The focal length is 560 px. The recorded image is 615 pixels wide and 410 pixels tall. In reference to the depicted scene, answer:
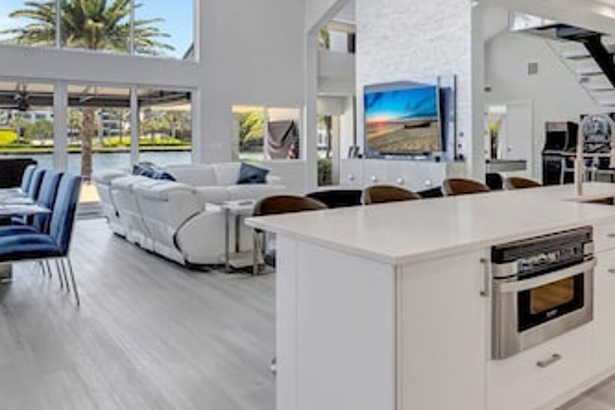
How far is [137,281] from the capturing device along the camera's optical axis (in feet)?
16.8

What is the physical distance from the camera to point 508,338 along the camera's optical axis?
7.22ft

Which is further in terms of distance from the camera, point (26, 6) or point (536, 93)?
point (536, 93)

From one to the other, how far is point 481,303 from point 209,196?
372cm

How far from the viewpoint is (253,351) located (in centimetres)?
346

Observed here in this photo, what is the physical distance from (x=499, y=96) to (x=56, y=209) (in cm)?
1021

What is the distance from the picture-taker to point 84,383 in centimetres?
313

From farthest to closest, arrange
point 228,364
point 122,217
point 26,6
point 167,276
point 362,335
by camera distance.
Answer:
point 26,6 > point 122,217 > point 167,276 > point 228,364 > point 362,335

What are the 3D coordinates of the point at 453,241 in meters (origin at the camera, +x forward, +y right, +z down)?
(2.04, 0.54, 0.13)

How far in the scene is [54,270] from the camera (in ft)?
18.6

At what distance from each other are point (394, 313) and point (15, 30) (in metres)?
8.66

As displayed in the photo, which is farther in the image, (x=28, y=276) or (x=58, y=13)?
(x=58, y=13)

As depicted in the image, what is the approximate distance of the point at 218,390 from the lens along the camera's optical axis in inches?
117

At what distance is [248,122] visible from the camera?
34.5ft

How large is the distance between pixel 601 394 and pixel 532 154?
31.9ft

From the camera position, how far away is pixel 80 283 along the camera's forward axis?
5.12 m

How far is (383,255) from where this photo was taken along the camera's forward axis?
6.03ft

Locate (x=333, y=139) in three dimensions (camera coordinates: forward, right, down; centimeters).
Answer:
(1276, 64, -153)

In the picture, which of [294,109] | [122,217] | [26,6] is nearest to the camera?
[122,217]

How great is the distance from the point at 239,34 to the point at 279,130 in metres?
1.94

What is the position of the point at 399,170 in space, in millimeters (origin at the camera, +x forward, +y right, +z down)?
(8685, 1476, -551)

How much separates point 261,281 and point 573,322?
2939mm
